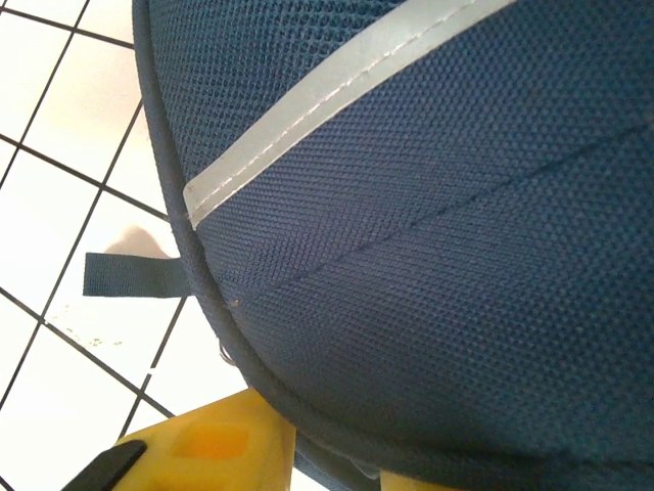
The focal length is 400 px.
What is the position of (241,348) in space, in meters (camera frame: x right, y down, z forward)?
(-0.015, 0.018, 0.072)

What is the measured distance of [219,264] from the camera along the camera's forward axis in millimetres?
75

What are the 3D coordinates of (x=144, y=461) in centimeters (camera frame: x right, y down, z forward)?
(-2.7, 3.1, 5.9)

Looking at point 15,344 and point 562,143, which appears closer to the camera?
point 562,143

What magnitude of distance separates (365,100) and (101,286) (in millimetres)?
222

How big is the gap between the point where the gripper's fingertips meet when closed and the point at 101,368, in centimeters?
21.5

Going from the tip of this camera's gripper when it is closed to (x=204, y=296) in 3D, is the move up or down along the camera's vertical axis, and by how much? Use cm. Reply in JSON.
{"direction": "up", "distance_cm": 2.6}

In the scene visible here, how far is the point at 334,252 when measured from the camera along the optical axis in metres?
0.064

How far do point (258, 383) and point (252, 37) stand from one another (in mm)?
66

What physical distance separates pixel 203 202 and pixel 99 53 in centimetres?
30.1

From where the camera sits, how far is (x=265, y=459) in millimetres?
60

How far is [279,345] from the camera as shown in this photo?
6.8 centimetres

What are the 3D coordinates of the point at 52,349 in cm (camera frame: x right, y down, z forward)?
(-18.2, 6.6, 26.5)

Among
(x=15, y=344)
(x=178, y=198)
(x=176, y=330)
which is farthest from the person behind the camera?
(x=15, y=344)

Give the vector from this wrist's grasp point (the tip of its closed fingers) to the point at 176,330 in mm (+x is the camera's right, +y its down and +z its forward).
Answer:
(-90, 13, 143)

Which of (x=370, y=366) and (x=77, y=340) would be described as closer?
(x=370, y=366)

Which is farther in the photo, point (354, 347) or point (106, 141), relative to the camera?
point (106, 141)

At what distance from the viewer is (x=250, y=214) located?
2.75 inches

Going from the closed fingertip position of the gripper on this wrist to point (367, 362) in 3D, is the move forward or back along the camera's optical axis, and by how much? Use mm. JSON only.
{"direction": "back", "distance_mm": 32}

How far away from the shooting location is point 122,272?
23.1cm

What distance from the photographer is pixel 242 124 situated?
7.0cm

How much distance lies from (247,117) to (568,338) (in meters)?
0.059

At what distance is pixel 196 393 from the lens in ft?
0.737

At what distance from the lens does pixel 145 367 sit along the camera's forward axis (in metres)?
0.239

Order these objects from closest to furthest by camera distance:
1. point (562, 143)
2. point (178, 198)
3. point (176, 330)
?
point (562, 143), point (178, 198), point (176, 330)

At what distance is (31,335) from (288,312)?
28.9 centimetres

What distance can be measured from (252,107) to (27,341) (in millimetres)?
293
